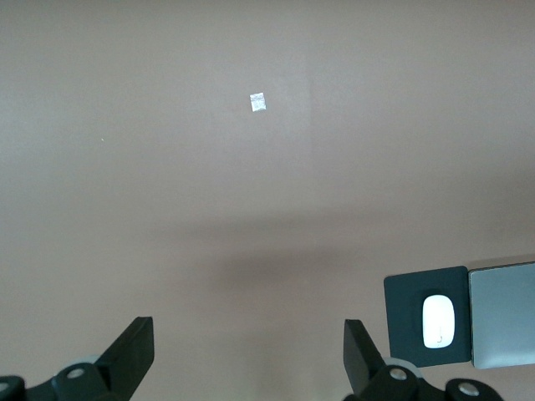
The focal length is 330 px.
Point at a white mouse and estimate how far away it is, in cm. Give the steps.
Location: (437, 312)
Opposite edges: (422, 321), (454, 321)
Size in pixels = 454 − 422 = 32 px
True size ≈ 6.1 cm
Distance from the camera = focal length × true size ÷ size in pixels = 330 × 6.1 ÷ 32 = 62.9 cm
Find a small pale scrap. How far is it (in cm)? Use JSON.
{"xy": [257, 99], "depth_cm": 57.6}
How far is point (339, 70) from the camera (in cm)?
56.5
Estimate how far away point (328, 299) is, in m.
0.638
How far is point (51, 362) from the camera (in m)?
0.675
